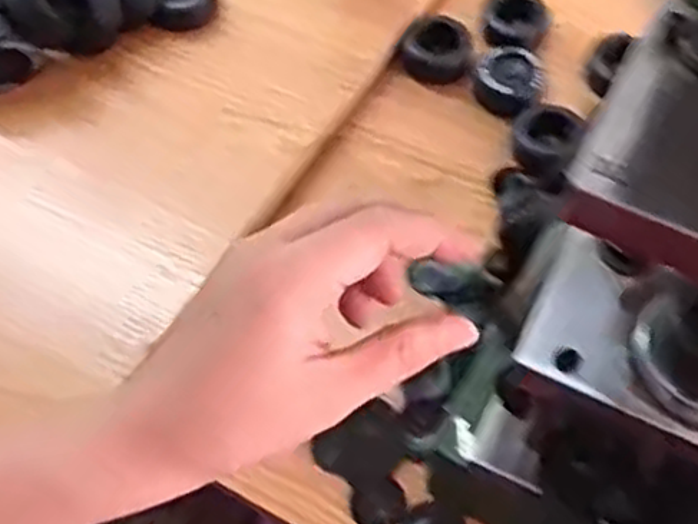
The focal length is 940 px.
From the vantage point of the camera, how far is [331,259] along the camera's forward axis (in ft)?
1.05

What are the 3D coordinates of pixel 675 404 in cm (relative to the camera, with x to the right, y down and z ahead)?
(13.0, 5.7, 36.7)

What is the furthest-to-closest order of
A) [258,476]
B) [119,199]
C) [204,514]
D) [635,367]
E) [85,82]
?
[204,514]
[85,82]
[119,199]
[258,476]
[635,367]

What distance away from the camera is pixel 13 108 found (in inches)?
23.80

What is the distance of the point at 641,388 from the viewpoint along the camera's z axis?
0.37m

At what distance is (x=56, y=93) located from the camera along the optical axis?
60.8 cm

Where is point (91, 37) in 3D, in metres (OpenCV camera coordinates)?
(-0.164, -0.144, 0.612)

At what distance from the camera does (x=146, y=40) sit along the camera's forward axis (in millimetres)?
620

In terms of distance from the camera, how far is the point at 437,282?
54.3cm

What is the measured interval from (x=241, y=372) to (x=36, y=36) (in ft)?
1.19

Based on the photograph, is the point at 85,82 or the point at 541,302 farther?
the point at 85,82

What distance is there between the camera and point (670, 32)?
0.30 meters

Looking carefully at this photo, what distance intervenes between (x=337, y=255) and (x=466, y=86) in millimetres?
350

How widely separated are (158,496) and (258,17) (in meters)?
0.39

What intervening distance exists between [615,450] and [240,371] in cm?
19.1

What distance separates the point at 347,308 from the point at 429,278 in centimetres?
17.8

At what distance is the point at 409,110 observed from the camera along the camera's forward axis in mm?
627

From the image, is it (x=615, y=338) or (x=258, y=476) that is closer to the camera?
(x=615, y=338)

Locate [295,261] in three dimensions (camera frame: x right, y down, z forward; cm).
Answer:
(-1.7, 0.0, 31.9)

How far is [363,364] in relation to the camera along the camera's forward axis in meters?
0.33

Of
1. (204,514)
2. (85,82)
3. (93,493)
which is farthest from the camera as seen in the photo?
(204,514)

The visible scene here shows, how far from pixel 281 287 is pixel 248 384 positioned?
0.112ft
